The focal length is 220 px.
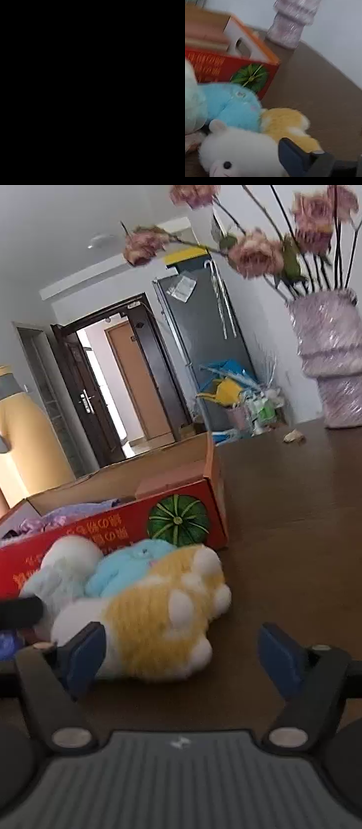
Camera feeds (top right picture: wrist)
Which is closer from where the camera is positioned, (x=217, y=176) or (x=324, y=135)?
(x=217, y=176)

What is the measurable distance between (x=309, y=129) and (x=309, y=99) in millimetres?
107

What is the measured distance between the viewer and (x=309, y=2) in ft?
2.114

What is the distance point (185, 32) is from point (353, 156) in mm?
367

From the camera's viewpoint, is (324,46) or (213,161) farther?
(324,46)

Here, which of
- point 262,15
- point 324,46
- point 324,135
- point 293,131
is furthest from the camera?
point 262,15

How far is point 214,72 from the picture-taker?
0.921 ft

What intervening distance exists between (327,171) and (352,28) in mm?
759

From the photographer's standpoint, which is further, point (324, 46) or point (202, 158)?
point (324, 46)

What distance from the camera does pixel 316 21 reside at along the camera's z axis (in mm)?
893

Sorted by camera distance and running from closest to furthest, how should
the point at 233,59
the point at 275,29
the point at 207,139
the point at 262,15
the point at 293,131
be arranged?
the point at 207,139 < the point at 293,131 < the point at 233,59 < the point at 275,29 < the point at 262,15

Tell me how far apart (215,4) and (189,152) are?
182.8 centimetres

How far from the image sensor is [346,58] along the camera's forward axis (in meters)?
0.774

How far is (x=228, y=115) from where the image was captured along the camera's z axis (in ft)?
0.792

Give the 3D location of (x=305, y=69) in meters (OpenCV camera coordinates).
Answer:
(0.090, -0.053, 0.614)

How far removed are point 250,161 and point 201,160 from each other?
1.77 inches

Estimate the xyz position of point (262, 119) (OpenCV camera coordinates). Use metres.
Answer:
(-0.012, 0.035, 0.252)

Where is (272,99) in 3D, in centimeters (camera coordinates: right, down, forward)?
(-0.2, 1.8, 38.6)

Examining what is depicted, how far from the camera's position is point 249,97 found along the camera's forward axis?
278mm

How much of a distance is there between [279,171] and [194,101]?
4.01 inches

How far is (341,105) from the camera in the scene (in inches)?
19.75

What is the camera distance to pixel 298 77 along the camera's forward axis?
53.0 centimetres

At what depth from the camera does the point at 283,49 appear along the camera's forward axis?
0.689 m
